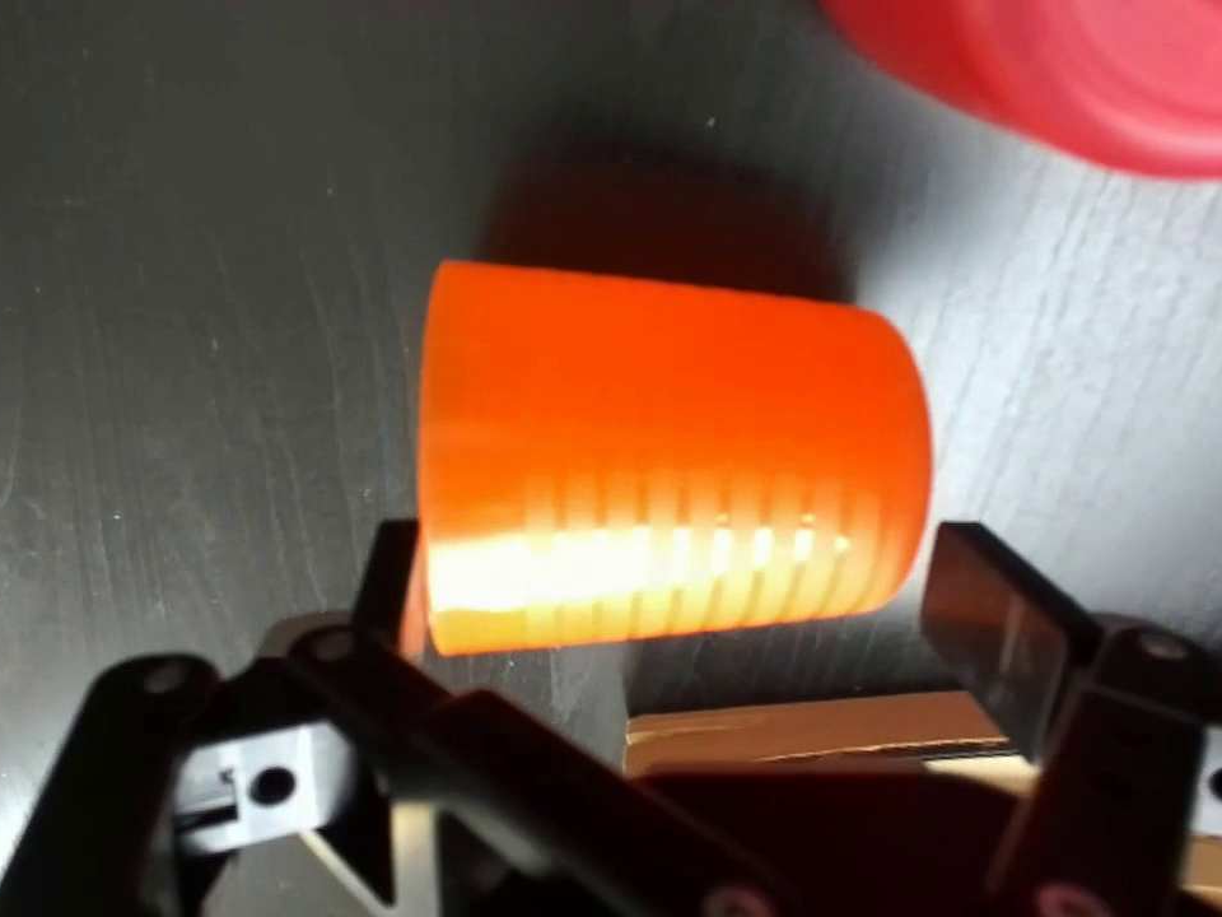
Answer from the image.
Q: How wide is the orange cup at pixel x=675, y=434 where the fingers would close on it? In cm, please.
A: 8.5 cm wide.
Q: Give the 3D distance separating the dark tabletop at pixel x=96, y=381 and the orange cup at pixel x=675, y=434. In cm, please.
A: The distance is about 16.7 cm.
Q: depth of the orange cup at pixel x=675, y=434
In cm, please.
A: About 14.3 cm.
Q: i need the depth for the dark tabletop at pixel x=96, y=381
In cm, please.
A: I'd estimate 24.4 cm.
